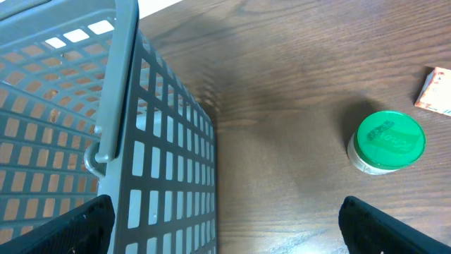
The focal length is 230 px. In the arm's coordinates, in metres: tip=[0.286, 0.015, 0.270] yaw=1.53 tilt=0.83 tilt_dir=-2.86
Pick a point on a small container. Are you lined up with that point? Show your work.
Small container: at (387, 142)
Spot straight below the gripper: (285, 205)
Offset right in the picture: about 0.122 m
Offset up in the picture: about 0.067 m
Picture right, in the arm's axes = (cos(yaw), sin(yaw)) = (cos(1.53), sin(1.53)) = (0.041, 0.999)
Picture up, in the arm's axes = (-sin(yaw), cos(yaw)) = (-0.999, 0.041)
Move = offset right * picture right + offset up * picture up = 0.122 * (0.041, 0.999) + 0.067 * (-0.999, 0.041) = (-0.062, 0.125) m
Target = tip + move = (0.286, 0.015) + (-0.062, 0.125) = (0.224, 0.140) m
Length of the move = sqrt((-0.062)^2 + 0.125^2) = 0.140 m
Lined up (within 0.02 m)? 0.140 >= 0.02, so no
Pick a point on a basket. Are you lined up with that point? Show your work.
Basket: at (107, 131)
Spot straight below the gripper: (285, 205)
Offset right in the picture: about -0.071 m
Offset up in the picture: about 0.040 m
Picture right, in the arm's axes = (cos(yaw), sin(yaw)) = (cos(1.53), sin(1.53)) = (0.041, 0.999)
Picture up, in the arm's axes = (-sin(yaw), cos(yaw)) = (-0.999, 0.041)
Move = offset right * picture right + offset up * picture up = -0.071 * (0.041, 0.999) + 0.040 * (-0.999, 0.041) = (-0.043, -0.069) m
Target = tip + move = (0.286, 0.015) + (-0.043, -0.069) = (0.243, -0.054) m
Length of the move = sqrt((-0.043)^2 + (-0.069)^2) = 0.081 m
Lined up (within 0.02 m)? 0.081 >= 0.02, so no
